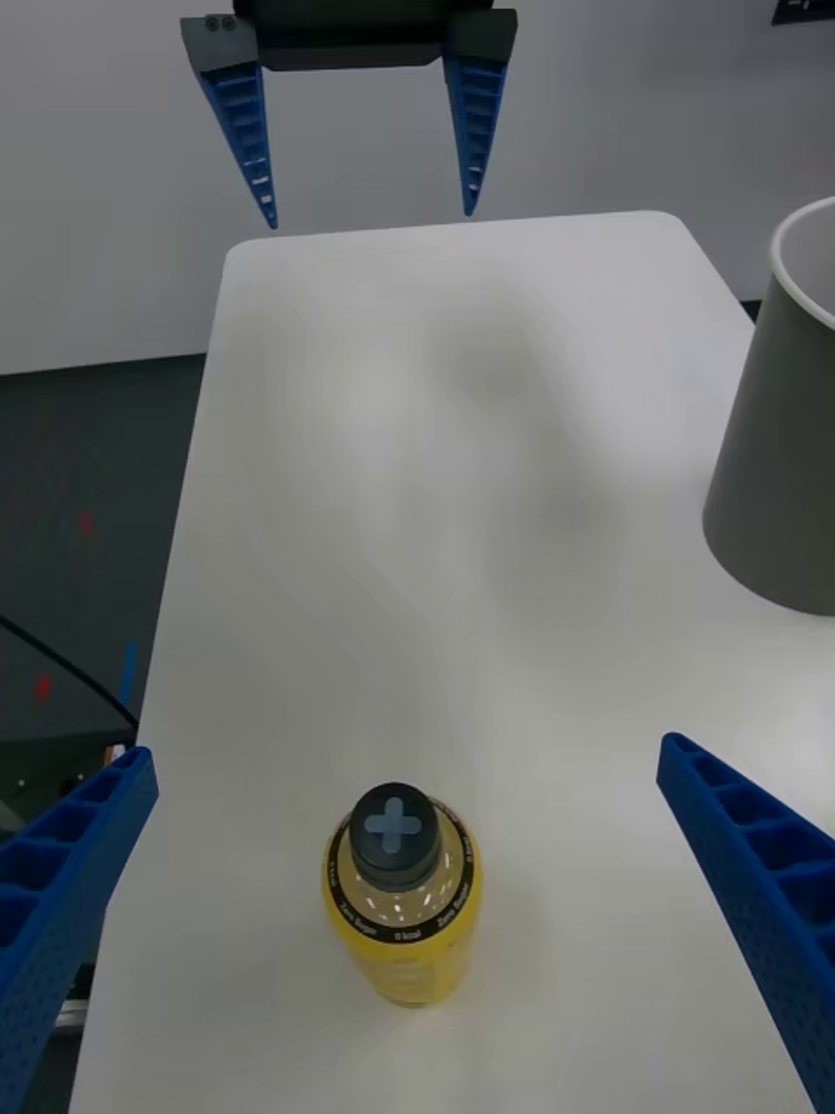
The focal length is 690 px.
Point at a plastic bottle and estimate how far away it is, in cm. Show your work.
Pixel: (400, 897)
Opposite edges: (322, 876), (476, 911)
Size in pixels = √((476 − 322)² + (911 − 876)²) = 158 px
Physical size ≈ 5.9 cm
Distance = focal length × physical size / size in pixels = 690 × 5.9 / 158 = 25.8 cm
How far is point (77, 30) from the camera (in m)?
1.38
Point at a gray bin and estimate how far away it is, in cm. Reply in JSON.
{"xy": [785, 472], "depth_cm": 43.9}
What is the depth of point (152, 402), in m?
1.92
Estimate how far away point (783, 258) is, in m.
0.42
